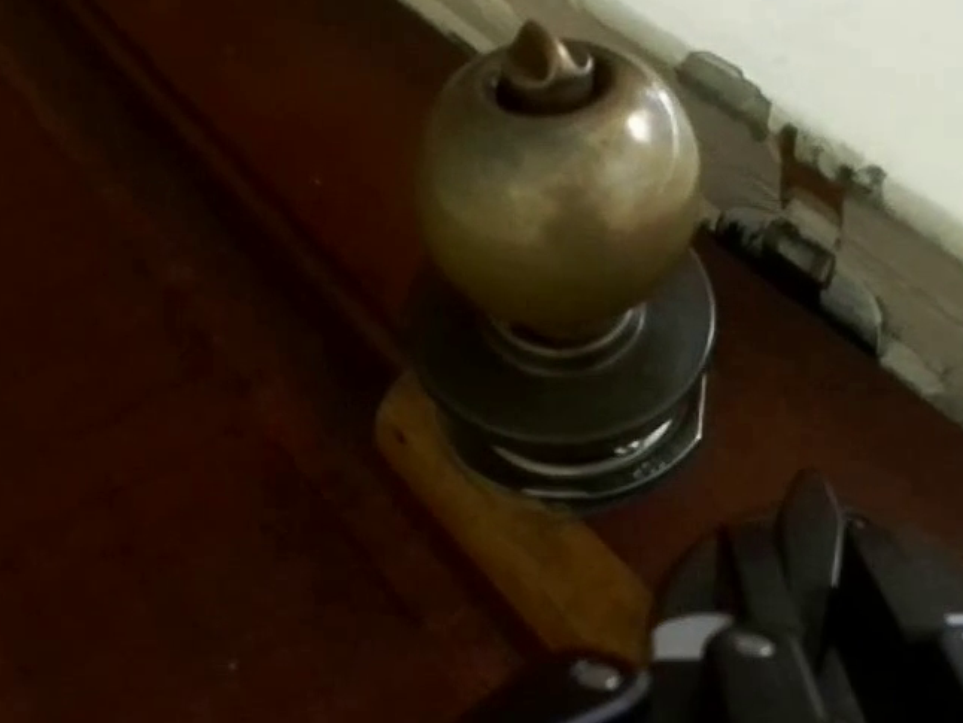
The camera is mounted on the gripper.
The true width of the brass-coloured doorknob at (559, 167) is 53 millimetres.
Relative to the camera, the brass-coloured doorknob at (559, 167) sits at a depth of 195 millimetres.
